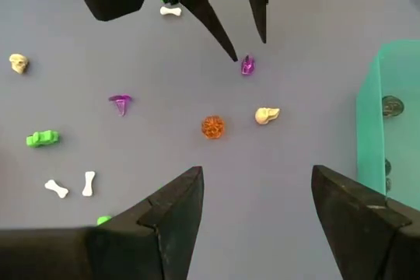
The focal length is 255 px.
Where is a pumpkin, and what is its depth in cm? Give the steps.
Location: (212, 126)
Endpoints: (213, 115), (213, 139)
Size in pixels = 139 - 115 = 24 px
Physical size ≈ 2.4 cm
Distance from the camera = focal length · physical size / size in pixels = 255 · 2.4 / 24 = 25.5 cm
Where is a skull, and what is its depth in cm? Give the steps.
Location: (266, 116)
Endpoints: (254, 115), (278, 115)
Size in pixels = 278 - 254 = 24 px
Physical size ≈ 2.3 cm
Distance from the camera = focal length · physical size / size in pixels = 255 · 2.3 / 24 = 24.4 cm
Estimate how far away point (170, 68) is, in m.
0.29
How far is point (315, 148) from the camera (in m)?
0.25
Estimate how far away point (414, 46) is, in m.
0.20
